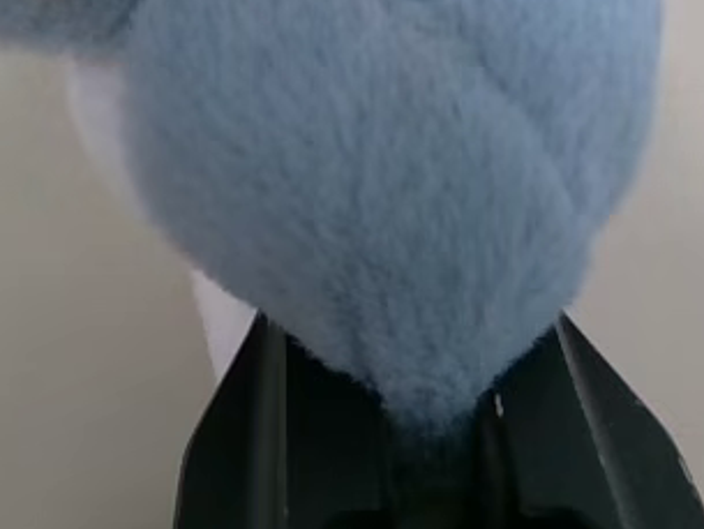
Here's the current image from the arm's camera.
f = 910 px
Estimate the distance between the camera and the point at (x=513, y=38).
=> 0.062 metres
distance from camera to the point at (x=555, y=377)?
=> 0.068 metres
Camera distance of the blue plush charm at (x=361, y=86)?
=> 0.060 metres
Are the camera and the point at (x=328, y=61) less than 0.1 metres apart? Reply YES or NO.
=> YES
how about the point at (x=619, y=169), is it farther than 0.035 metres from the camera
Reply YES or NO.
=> YES
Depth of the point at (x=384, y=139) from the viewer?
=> 0.060 metres
